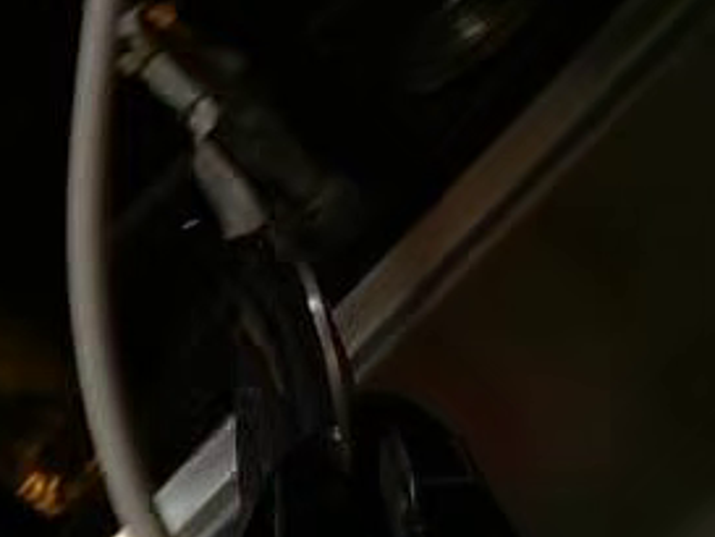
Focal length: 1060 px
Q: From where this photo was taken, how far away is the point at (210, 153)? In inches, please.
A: around 16.8 inches
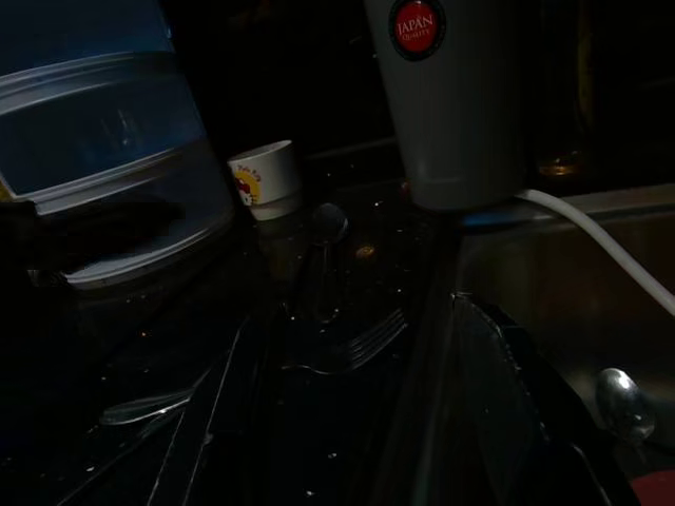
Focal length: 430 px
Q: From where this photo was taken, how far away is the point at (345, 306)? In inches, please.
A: around 11.3 inches
